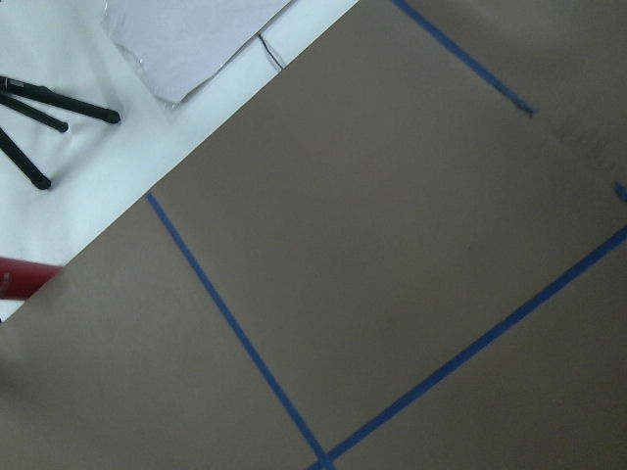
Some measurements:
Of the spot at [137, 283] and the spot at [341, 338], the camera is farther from the spot at [137, 283].
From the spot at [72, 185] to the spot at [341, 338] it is 56.7 cm.
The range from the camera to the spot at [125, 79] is 79.1 cm.
